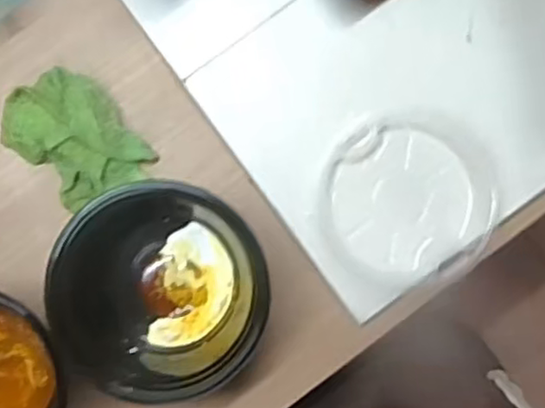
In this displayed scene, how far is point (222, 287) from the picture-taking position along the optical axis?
23.25 inches

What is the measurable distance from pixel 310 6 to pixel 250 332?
0.287 metres

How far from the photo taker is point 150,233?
599mm

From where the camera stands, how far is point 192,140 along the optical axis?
1.973 feet

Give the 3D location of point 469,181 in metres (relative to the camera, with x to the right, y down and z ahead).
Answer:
(0.170, -0.019, 0.591)

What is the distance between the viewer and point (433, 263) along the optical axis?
592 mm

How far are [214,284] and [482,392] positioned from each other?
0.240 metres

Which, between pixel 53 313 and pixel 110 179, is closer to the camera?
pixel 53 313

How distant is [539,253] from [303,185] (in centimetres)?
108.7

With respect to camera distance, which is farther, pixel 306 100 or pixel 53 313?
pixel 306 100

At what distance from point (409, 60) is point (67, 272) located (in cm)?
33.7

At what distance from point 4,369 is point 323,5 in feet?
1.374

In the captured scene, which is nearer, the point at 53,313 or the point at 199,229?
the point at 53,313

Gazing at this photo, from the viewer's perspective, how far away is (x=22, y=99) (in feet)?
1.853

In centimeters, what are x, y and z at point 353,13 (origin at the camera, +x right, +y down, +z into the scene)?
(7.0, -16.4, 59.0)

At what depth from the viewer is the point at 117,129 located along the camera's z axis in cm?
56.4

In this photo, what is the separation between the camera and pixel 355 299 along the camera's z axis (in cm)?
59.1

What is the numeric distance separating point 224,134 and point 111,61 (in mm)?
120

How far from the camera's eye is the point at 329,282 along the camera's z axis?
58.9cm

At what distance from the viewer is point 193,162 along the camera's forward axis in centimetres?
60.5

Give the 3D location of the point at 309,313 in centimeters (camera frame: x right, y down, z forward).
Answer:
(3.3, 9.8, 60.4)
